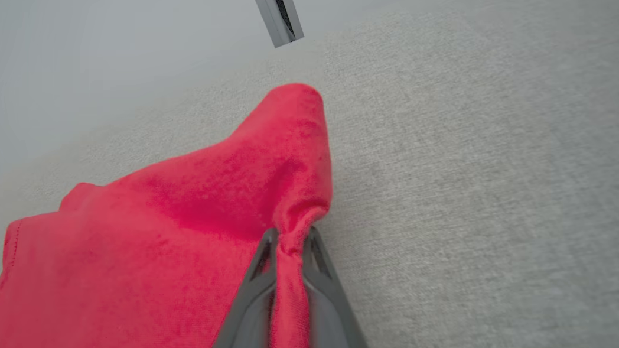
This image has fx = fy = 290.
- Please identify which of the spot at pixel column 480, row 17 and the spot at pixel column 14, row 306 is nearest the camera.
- the spot at pixel column 14, row 306
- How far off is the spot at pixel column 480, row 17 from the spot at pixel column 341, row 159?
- 16.7 cm
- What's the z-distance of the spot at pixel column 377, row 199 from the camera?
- 14.2 cm
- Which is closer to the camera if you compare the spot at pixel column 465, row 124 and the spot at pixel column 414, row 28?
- the spot at pixel column 465, row 124
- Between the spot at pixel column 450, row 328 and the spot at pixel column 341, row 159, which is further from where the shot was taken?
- the spot at pixel column 341, row 159
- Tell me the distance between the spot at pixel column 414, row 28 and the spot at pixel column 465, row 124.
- 13.6 cm
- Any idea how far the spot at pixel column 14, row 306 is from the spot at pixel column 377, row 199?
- 20.5 cm
